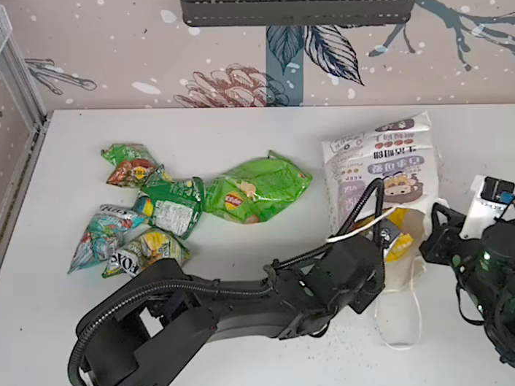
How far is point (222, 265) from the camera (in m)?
0.971
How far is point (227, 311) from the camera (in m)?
0.543
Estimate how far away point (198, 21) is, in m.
0.922
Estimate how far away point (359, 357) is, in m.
0.867
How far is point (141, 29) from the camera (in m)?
1.111
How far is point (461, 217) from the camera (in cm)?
74.3
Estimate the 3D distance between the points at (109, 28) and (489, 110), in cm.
87.1
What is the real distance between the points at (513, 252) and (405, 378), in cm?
35.3
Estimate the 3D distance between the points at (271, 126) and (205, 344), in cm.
78.9
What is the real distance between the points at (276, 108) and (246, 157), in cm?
17.9
